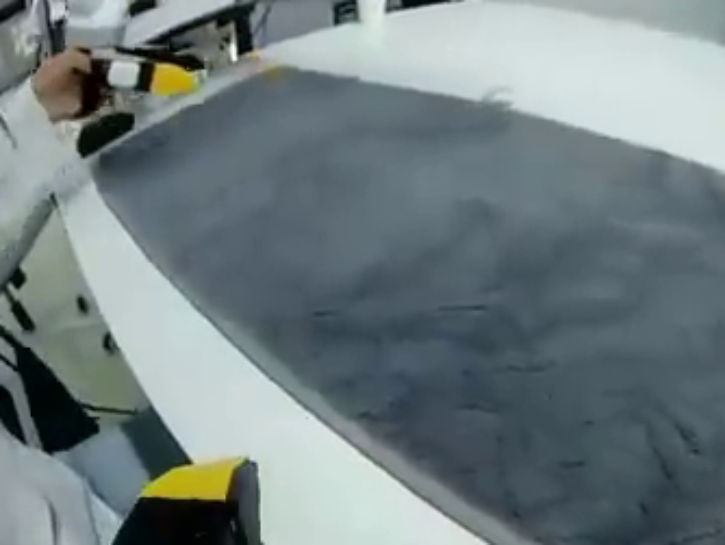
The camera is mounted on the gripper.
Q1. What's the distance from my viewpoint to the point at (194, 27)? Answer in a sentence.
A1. Seen from the camera, the point at (194, 27) lies at a depth of 0.652 m.

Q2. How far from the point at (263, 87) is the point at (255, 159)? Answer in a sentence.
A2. Between the point at (255, 159) and the point at (263, 87), the distance is 0.237 m.

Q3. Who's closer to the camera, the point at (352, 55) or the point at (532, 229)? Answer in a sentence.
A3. The point at (352, 55) and the point at (532, 229) differ in depth, and the closer of them is the point at (532, 229).

